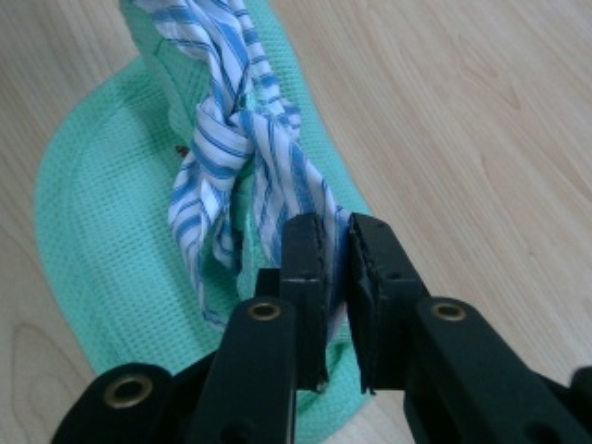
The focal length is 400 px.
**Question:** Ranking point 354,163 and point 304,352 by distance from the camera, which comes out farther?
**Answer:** Point 354,163.

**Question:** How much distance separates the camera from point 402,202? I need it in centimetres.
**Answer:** 19.9 cm.

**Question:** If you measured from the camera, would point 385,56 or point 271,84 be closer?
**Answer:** Point 271,84.

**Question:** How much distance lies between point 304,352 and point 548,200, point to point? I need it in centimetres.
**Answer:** 20.6 cm.

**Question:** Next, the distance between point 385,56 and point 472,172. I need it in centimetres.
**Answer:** 8.5 cm.

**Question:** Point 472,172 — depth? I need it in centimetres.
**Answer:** 21.7 cm.

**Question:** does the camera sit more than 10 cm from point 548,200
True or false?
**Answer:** True.

